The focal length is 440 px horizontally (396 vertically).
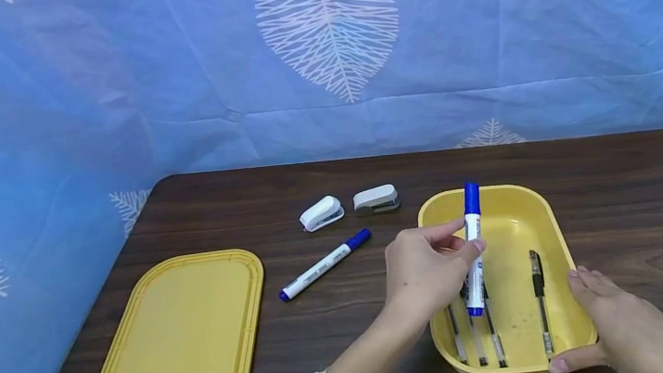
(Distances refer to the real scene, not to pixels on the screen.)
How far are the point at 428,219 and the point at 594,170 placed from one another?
281mm

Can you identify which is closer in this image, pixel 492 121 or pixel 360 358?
pixel 360 358

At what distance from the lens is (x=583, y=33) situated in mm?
482

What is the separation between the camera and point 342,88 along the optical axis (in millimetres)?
598

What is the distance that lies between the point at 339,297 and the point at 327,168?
255 mm

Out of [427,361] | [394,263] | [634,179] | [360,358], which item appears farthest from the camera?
[634,179]

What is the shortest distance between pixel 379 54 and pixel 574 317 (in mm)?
417

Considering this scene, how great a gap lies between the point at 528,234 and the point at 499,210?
0.052m

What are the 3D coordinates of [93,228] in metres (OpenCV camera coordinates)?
(-0.308, 0.058, 0.654)

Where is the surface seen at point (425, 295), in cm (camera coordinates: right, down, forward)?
(7.6, 9.7, 35.7)

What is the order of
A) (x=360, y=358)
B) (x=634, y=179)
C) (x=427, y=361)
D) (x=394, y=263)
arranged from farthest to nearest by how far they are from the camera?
(x=634, y=179) → (x=427, y=361) → (x=394, y=263) → (x=360, y=358)

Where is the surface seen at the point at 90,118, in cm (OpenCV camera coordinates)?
(-30.4, -9.8, 62.2)

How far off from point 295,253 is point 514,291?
289mm

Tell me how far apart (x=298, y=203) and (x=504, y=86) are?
14.09 inches

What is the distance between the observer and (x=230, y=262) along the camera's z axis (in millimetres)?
635

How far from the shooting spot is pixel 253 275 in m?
0.614

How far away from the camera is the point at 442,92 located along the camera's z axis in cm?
59.9

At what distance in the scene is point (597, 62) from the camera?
20.28 inches

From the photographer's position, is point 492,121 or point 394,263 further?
point 492,121

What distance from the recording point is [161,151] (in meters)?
0.744

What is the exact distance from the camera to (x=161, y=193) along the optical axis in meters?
0.783

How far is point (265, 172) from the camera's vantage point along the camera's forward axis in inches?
30.42

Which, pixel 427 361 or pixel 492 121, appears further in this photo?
pixel 492 121
